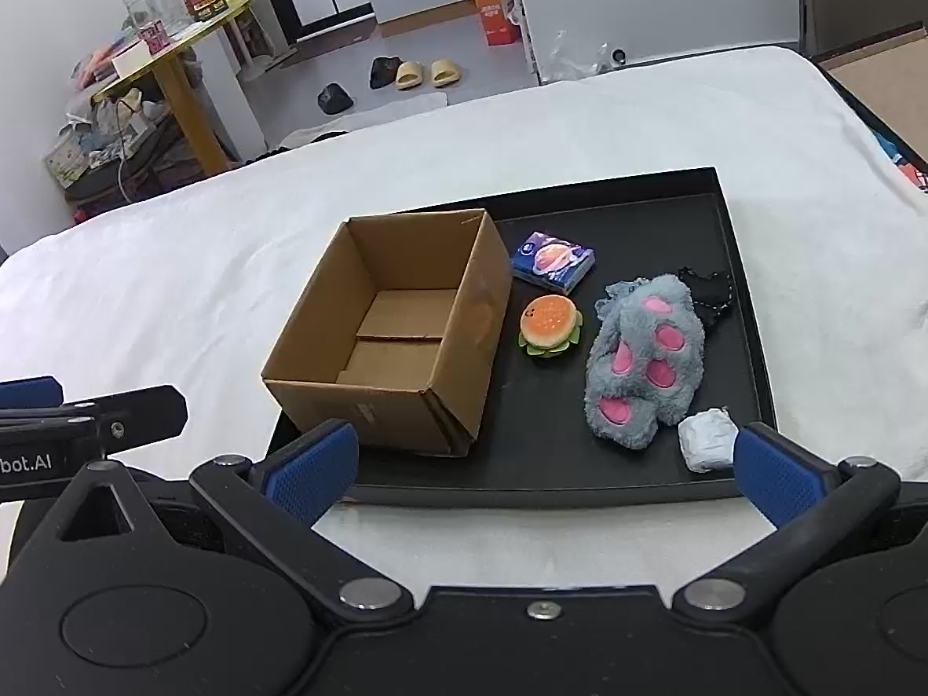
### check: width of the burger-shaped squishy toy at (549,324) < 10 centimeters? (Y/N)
Y.

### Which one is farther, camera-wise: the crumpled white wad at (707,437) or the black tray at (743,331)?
black tray

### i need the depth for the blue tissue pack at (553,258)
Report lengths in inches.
22.2

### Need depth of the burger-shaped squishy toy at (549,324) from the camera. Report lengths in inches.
19.6

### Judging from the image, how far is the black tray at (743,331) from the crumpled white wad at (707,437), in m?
0.129

